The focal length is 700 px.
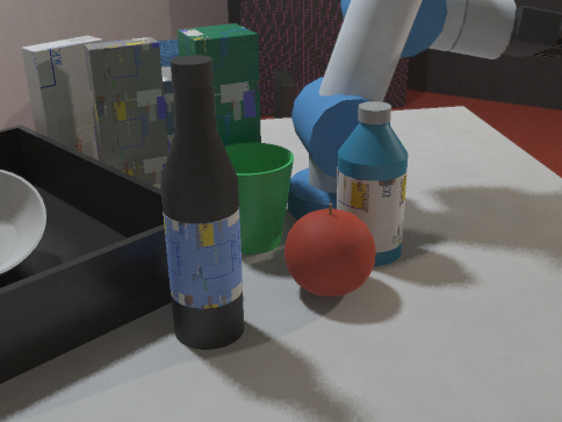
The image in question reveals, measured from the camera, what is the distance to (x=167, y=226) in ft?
1.769

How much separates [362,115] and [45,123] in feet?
1.332

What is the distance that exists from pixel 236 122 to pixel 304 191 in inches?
4.27

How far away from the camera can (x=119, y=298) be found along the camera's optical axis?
593 mm

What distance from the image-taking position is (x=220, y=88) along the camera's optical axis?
28.31 inches

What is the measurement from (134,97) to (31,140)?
0.141 m

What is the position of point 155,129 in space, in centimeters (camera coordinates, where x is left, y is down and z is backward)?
(15.6, -10.1, -86.3)

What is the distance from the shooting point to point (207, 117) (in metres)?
0.509

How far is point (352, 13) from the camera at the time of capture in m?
0.716

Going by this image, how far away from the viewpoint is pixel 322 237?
0.606 meters

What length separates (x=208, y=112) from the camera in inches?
20.01

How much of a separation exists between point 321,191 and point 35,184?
0.377 metres

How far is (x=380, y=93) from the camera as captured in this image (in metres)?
0.738

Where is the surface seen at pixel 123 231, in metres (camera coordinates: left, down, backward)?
(0.171, 0.023, -0.753)

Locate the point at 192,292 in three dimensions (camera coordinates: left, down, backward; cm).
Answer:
(7.0, 6.4, -55.1)

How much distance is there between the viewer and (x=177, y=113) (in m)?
0.509
